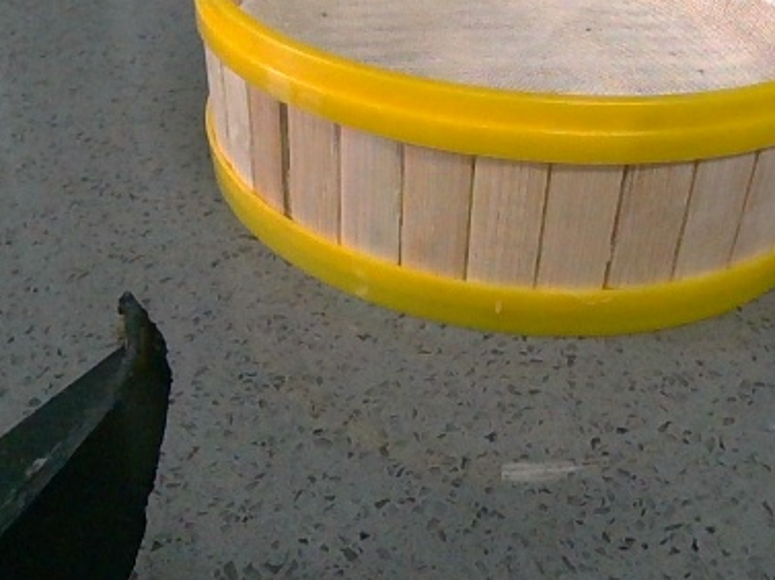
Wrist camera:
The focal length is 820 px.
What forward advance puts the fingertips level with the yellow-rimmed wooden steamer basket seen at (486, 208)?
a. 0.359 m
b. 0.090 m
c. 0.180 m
b.
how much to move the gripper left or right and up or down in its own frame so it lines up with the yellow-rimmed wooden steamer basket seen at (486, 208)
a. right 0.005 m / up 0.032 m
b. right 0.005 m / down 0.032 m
b.
